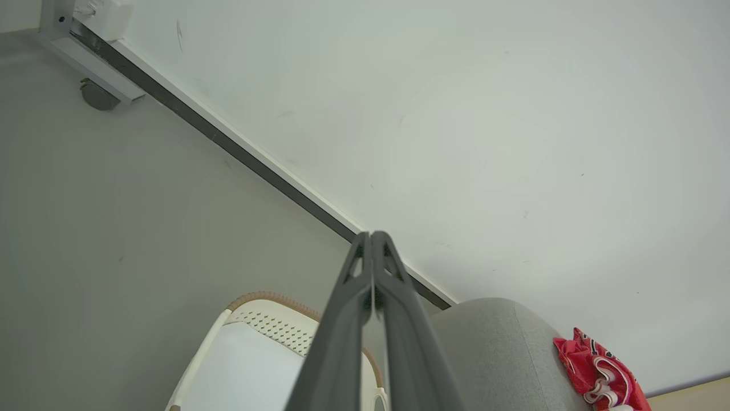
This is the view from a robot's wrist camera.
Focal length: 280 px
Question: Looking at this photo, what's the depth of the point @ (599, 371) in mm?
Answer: 499 millimetres

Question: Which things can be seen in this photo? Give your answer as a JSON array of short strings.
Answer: ["gray gripper fingers", "white basket with tan rim", "gray rounded upholstered item", "red patterned cloth", "white wall", "gray floor", "dark baseboard strip", "caster wheel"]

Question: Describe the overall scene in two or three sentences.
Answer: The camera looks past a pair of gray gripper fingers at a tilted view of a plain white wall meeting a gray floor. Near the bottom are a cream-white basket with a perforated side and a rounded gray upholstered item, with a red patterned cloth at the lower right. A caster wheel on a light-colored frame shows at the upper left.

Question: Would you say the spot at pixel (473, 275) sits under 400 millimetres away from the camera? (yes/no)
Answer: no

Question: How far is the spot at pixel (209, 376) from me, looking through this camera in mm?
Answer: 384 millimetres

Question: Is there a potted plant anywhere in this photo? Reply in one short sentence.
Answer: No, there is no potted plant in view.

